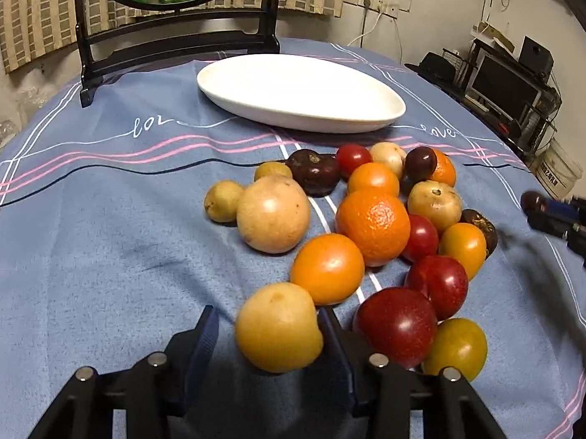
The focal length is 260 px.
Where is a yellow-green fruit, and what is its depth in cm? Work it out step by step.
Pixel: (221, 199)
Opposite edges: (216, 221), (228, 180)
Size in pixels = √((228 - 216)² + (221 - 180)²) = 43 px
Actual size ≈ 2.6 cm
Depth = focal length × actual size / size in pixels = 260 × 2.6 / 43 = 15.7 cm
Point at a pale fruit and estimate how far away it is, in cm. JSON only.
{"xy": [277, 333], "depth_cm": 9.1}
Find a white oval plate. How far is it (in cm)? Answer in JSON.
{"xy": [284, 91], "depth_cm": 28.8}
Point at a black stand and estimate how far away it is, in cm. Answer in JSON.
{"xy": [231, 40], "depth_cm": 36.0}
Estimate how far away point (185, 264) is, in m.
0.131
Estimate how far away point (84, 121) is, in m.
0.242
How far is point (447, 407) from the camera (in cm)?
4.8
